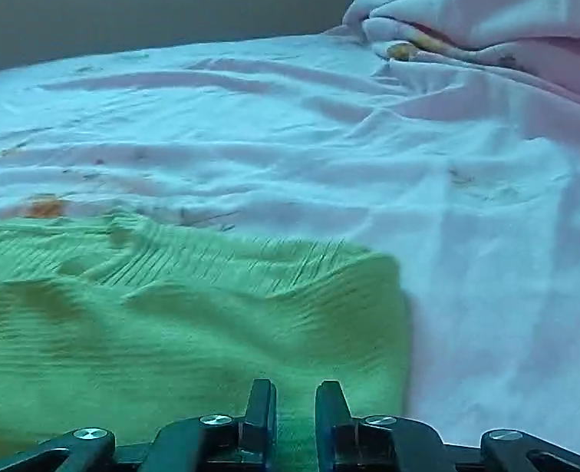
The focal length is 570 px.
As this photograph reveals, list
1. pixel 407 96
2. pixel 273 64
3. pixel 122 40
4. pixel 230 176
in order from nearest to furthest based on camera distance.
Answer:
pixel 230 176 < pixel 407 96 < pixel 273 64 < pixel 122 40

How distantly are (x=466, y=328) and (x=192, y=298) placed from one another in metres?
0.108

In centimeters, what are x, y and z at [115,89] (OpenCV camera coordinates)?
(-20.9, -17.6, 64.3)

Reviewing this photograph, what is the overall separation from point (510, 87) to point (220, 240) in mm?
283

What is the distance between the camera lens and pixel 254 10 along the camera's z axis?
1.523 meters

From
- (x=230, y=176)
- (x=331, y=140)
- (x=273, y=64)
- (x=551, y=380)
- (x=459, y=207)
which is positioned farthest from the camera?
(x=273, y=64)

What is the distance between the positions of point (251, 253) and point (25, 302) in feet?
0.350

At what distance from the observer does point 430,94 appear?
45.7 cm

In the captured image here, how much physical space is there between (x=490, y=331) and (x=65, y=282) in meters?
0.173

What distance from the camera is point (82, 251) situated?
0.932ft

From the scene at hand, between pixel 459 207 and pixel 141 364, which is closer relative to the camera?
pixel 141 364

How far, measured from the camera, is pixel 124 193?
1.151 ft

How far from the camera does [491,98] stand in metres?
0.431

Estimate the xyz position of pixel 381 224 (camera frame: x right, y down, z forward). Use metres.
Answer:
(0.047, -0.006, 0.288)

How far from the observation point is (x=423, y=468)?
0.076 m

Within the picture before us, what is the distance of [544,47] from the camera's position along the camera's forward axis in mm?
411

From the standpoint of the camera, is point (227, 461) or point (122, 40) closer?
point (227, 461)

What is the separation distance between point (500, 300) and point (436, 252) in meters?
0.044

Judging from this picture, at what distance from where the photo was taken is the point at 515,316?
215 mm

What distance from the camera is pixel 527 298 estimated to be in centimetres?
22.4

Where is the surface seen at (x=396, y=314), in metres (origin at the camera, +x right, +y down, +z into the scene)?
(0.041, 0.030, 0.215)

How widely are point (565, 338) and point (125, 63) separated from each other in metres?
0.781

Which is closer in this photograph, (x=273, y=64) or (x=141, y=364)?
(x=141, y=364)
